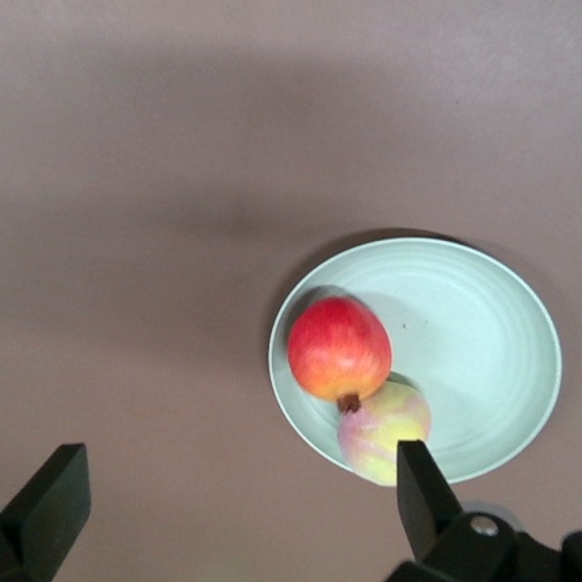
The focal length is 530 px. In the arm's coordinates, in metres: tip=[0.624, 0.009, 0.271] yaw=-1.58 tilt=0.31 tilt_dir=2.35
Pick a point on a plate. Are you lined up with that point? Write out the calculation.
Plate: pixel (479, 339)
Going straight down, the gripper lands at: (334, 226)
Offset right in the image ≈ 0.116 m
Offset up in the image ≈ -0.084 m
Image right, in the arm's axes = (cos(yaw), sin(yaw)) = (cos(-1.58), sin(-1.58)) = (-0.009, -1.000)
Image up, in the arm's axes = (-sin(yaw), cos(yaw)) = (1.000, -0.009)
Move = offset right × image right + offset up × image up = 0.116 × (-0.009, -1.000) + (-0.084) × (1.000, -0.009) = (-0.085, -0.115) m
Goal = tip + move = (0.624, 0.009) + (-0.085, -0.115) = (0.539, -0.106) m
Length of the move = √((-0.085)² + (-0.115)²) = 0.143 m
Lined up (within 0.02 m)? 0.143 ≥ 0.02, so no
